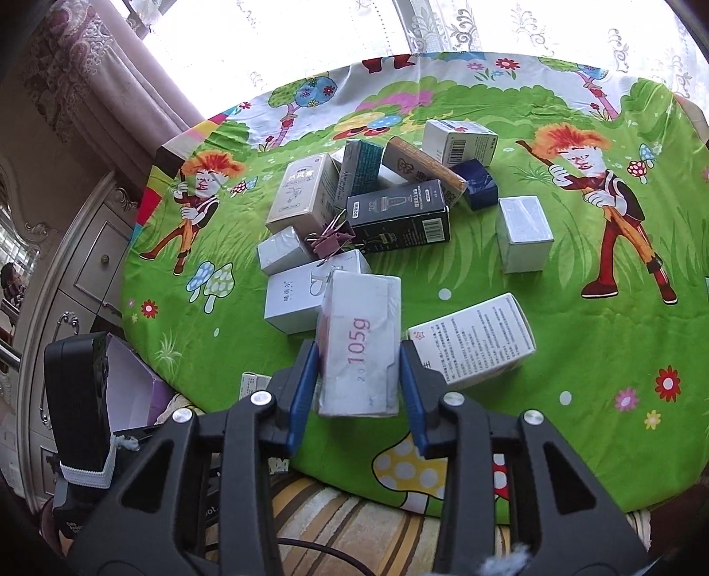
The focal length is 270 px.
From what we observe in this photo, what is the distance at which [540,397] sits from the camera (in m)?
0.137

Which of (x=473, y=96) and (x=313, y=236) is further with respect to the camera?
(x=473, y=96)

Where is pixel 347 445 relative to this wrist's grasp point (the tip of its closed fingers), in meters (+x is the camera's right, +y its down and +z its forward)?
(-0.009, 0.084, 0.036)

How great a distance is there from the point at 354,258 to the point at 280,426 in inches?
5.72

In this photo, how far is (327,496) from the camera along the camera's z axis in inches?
5.69

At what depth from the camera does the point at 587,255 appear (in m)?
0.169

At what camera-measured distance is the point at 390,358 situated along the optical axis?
4.35 inches

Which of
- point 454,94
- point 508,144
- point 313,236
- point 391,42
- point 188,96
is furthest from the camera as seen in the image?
point 188,96

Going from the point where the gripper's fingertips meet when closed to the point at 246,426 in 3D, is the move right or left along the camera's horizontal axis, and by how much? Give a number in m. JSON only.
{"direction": "left", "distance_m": 0.033}

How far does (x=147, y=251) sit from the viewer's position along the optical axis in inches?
14.71

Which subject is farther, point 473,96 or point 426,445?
point 473,96

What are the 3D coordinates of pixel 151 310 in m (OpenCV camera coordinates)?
(-0.316, 0.055, 0.323)

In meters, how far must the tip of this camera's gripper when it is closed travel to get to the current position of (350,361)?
0.022

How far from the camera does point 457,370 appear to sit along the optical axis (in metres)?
0.132

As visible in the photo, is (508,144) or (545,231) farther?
(508,144)

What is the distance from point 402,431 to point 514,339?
0.095 metres

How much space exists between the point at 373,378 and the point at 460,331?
0.064 metres

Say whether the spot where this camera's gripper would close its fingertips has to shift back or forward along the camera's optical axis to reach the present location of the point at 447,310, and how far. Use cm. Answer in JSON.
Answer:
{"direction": "forward", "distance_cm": 6.4}

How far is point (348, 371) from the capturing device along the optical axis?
0.106 metres

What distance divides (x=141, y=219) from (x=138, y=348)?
23.2 cm

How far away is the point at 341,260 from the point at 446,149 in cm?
14.5

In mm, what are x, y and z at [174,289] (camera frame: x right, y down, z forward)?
(-271, 21, 334)

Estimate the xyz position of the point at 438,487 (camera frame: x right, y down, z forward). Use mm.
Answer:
(51, 137, 130)

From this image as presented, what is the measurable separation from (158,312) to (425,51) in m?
0.669

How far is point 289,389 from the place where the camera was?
0.084 meters

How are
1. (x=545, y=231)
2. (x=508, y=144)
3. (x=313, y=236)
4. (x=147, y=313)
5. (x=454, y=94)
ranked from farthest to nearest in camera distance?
(x=454, y=94)
(x=147, y=313)
(x=508, y=144)
(x=313, y=236)
(x=545, y=231)

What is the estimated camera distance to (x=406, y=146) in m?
0.220
